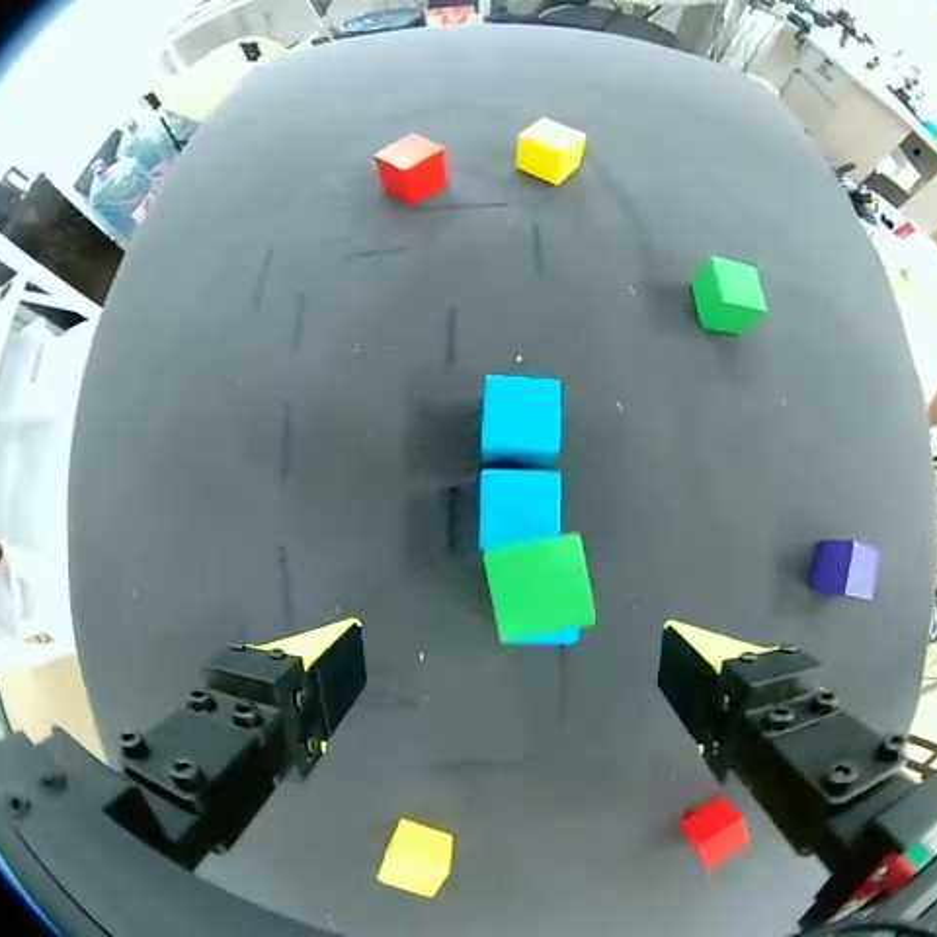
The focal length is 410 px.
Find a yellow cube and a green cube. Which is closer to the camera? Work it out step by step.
Yellow cube: at (551, 147), depth ≈ 17.9 cm
Green cube: at (537, 576), depth ≈ 12.2 cm
Comparison: 12.2 < 17.9
Closer: green cube
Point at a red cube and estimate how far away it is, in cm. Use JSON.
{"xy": [410, 164], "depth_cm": 17.3}
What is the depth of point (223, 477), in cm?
17.6
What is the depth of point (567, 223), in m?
0.20
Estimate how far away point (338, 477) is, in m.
0.18
